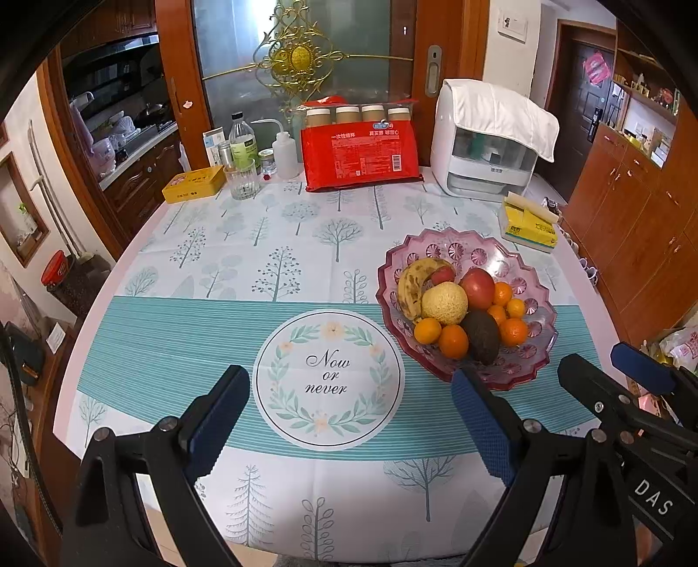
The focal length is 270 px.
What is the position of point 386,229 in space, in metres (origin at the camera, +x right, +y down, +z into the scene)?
(0.078, -0.133, 0.522)

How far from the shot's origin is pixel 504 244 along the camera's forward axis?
19.69 inches

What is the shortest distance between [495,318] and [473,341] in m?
0.064

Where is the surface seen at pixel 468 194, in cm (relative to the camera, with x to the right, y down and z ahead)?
(30.7, -25.7, 59.8)

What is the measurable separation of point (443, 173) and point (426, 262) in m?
0.326

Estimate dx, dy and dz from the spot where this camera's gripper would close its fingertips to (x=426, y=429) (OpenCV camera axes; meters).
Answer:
(0.098, 0.132, 0.163)

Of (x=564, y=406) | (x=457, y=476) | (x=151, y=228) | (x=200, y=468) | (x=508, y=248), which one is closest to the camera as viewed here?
(x=200, y=468)

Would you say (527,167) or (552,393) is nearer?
(552,393)

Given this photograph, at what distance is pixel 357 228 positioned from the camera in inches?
20.62

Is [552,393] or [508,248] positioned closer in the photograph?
[552,393]

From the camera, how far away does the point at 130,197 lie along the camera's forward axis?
109.7cm

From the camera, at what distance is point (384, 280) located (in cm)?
35.3

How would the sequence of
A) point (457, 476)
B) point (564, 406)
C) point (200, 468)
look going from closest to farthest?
1. point (200, 468)
2. point (457, 476)
3. point (564, 406)

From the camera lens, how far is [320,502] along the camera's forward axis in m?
0.241

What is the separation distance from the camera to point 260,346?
36.7 cm

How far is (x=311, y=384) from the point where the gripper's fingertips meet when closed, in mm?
224

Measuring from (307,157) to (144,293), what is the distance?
46.3cm

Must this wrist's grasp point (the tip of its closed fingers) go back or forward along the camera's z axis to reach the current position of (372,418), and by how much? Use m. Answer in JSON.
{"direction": "forward", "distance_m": 0.176}

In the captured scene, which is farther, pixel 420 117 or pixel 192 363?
pixel 420 117

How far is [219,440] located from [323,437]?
243 mm

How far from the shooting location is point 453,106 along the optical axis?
1.355 feet

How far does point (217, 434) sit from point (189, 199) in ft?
2.482

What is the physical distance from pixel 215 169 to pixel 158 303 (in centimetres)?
44.2

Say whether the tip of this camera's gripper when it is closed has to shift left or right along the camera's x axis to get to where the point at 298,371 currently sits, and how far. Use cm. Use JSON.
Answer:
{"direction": "left", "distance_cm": 6.5}

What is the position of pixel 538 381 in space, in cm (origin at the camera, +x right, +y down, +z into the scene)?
(29.0, 13.1, 31.6)

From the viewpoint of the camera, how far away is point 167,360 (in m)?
0.348

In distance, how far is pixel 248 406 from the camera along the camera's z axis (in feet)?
1.029
